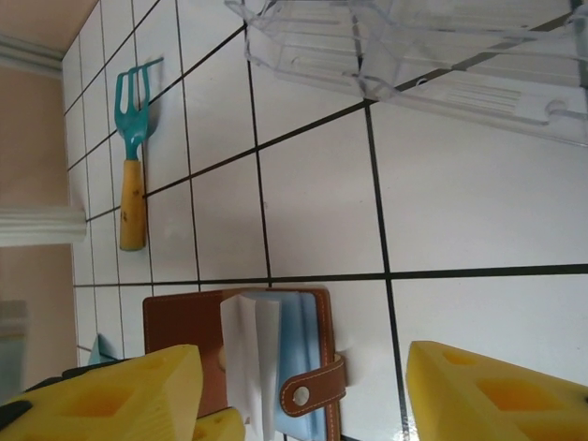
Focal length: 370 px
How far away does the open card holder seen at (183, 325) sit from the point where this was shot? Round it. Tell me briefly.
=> The camera is separated from the open card holder seen at (183, 325) by 28cm.
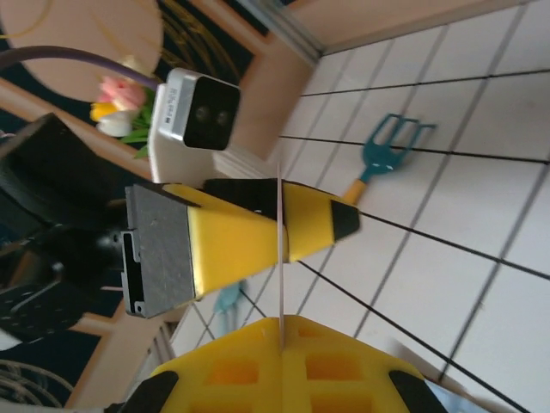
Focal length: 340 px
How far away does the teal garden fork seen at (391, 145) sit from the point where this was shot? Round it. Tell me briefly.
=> The camera is separated from the teal garden fork seen at (391, 145) by 46cm.
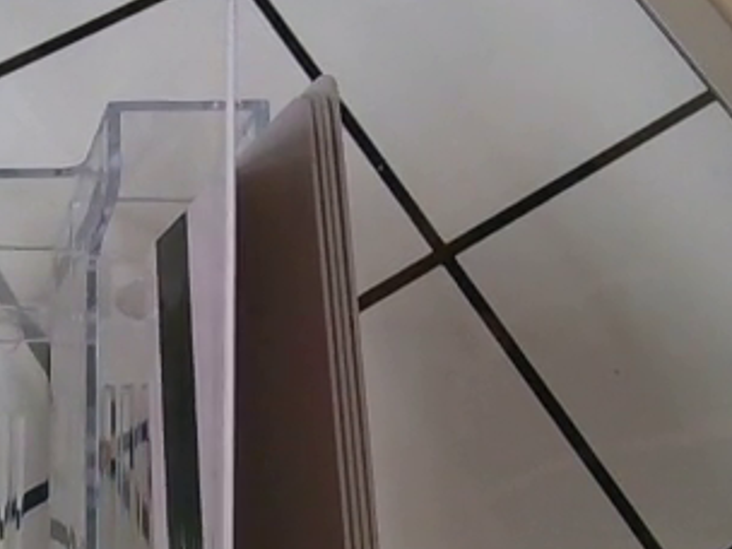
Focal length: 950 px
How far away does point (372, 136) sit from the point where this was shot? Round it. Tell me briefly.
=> The camera is separated from point (372, 136) by 26cm.
